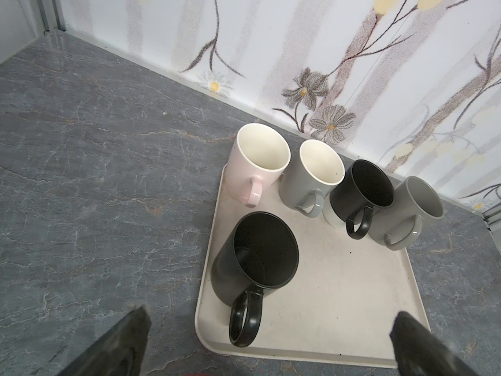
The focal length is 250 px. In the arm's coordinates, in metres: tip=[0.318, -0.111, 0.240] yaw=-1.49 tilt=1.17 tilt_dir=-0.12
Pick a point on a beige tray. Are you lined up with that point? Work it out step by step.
Beige tray: at (347, 307)
Where the gripper would land, going straight down: (176, 361)
Offset right in the image ≈ 0.231 m
Offset up in the image ≈ 0.067 m
Image right, in the arm's axes = (cos(yaw), sin(yaw)) = (cos(-1.49), sin(-1.49)) = (0.081, -0.997)
Image up, in the arm's axes = (-sin(yaw), cos(yaw)) = (0.997, 0.081)
Move = offset right × image right + offset up × image up = 0.231 × (0.081, -0.997) + 0.067 × (0.997, 0.081) = (0.086, -0.225) m
Target = tip + move = (0.318, -0.111) + (0.086, -0.225) = (0.404, -0.336) m
Distance to move = √(0.086² + (-0.225)²) = 0.241 m
Lined up (within 0.02 m)? 0.241 ≥ 0.02, so no
